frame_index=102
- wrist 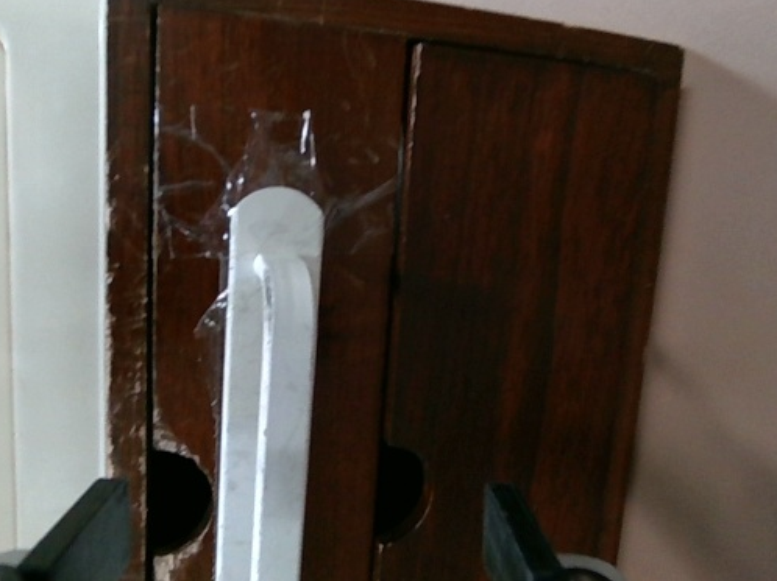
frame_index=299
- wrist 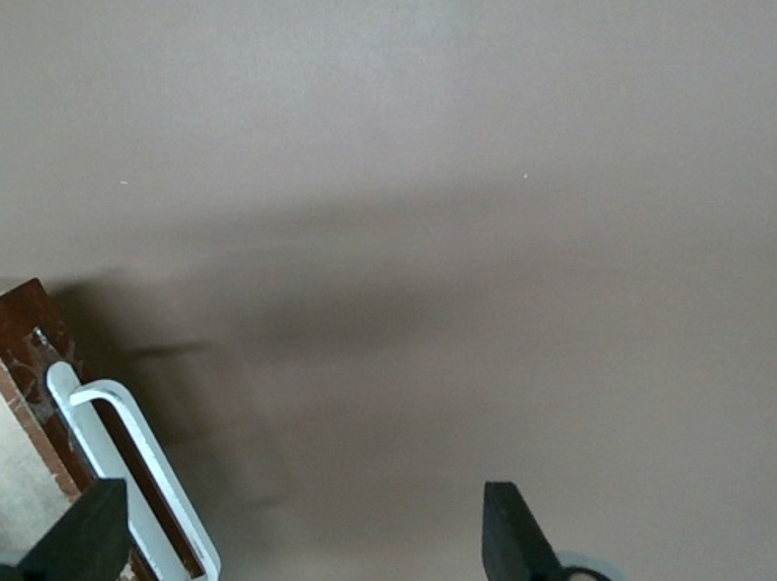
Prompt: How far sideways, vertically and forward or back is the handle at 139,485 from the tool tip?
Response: 5.4 inches to the left, 5.9 inches down, 10.0 inches forward

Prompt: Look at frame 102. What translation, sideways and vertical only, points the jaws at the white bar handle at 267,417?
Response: 0.4 inches to the left, 0.3 inches up

